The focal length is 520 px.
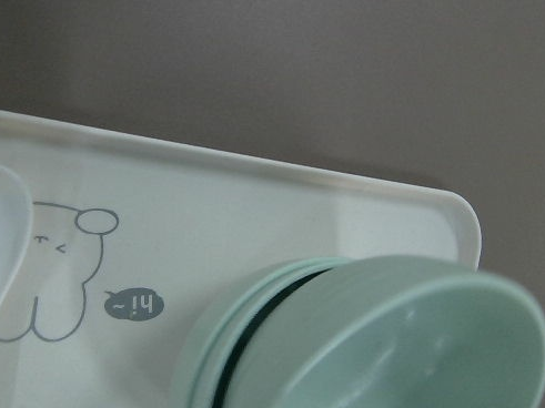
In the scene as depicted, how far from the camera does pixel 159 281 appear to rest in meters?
0.251

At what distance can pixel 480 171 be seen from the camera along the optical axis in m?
0.338

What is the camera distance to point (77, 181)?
228 millimetres

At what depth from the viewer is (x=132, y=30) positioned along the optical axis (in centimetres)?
23.2

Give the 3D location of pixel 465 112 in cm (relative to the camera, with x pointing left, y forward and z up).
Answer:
(-11.9, 32.7, 5.7)

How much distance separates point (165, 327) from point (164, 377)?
0.025 metres

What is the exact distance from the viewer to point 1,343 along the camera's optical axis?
8.69 inches

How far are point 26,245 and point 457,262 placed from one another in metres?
0.248

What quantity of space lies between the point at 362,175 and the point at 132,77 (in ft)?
0.455

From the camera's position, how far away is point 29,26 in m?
0.213

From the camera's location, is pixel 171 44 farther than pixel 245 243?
No

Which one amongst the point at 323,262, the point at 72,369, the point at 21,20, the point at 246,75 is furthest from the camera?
the point at 323,262

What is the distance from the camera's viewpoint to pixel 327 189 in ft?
0.940

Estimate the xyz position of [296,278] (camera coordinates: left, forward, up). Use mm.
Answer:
(-12, 254, -36)

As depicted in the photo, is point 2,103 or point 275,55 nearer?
point 2,103

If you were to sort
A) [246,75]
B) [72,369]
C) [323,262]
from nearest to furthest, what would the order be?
[72,369], [246,75], [323,262]

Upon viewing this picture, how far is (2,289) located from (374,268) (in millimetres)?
166

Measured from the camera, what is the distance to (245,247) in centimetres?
27.0

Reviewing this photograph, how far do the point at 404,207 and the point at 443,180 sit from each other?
3.5cm

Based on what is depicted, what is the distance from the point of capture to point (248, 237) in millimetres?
269

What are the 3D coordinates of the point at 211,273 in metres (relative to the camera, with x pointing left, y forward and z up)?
(0.031, 0.263, -0.035)

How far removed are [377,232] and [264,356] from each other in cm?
12.7

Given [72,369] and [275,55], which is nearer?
[72,369]
